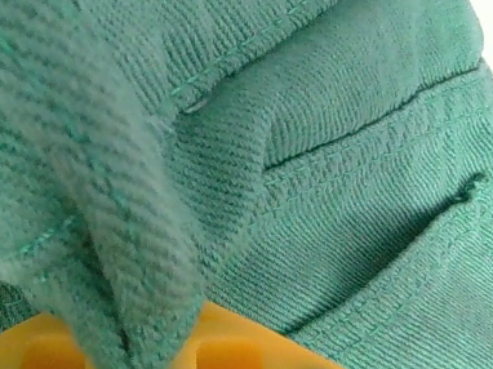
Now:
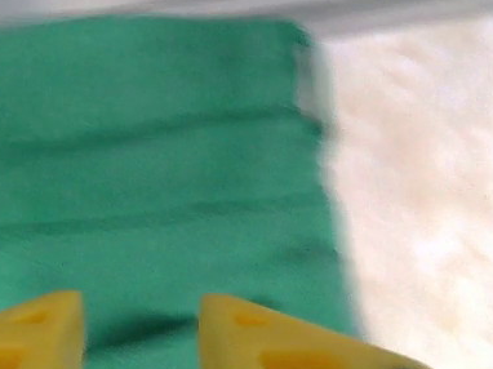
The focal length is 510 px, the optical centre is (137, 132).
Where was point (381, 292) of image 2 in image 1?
hidden
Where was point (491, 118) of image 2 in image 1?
out of view
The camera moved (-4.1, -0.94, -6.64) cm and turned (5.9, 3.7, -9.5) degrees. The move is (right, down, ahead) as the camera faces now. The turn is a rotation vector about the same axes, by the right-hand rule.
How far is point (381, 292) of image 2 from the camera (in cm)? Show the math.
Match in image 1: hidden, so can't triangulate
Depth by eye ≈ 24.2 cm
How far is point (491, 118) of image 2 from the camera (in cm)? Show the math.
Match in image 1: out of view, so can't triangulate
Depth by eye ≈ 27.2 cm
